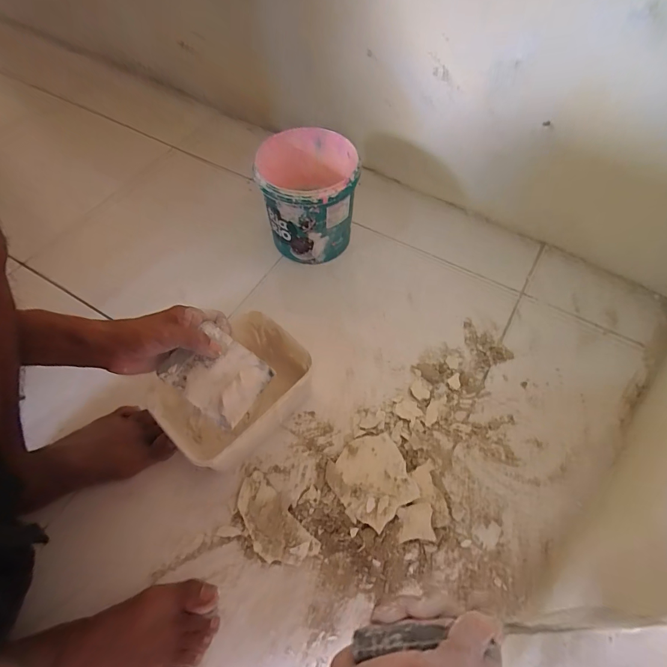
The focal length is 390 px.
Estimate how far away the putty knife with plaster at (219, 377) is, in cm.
42.3
